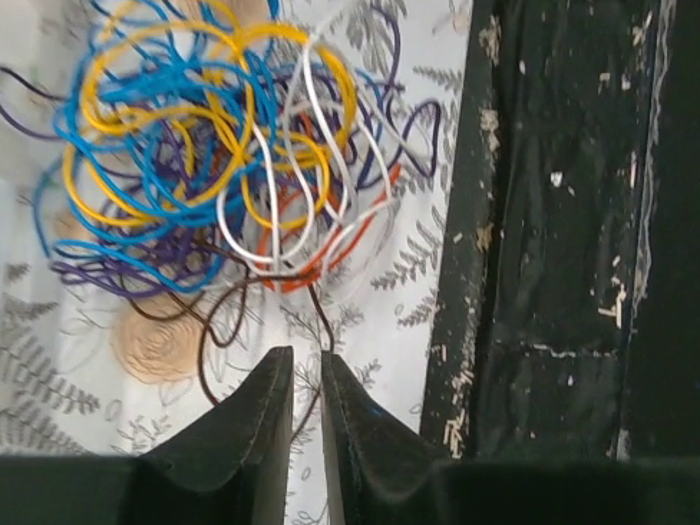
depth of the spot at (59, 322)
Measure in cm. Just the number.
22.3
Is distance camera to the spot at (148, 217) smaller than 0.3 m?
yep
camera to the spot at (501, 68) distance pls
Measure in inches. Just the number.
10.4
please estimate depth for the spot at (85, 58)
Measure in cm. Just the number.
23.2
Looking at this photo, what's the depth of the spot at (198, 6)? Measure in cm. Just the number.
24.1
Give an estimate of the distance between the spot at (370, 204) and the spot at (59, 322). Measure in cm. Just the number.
13.9
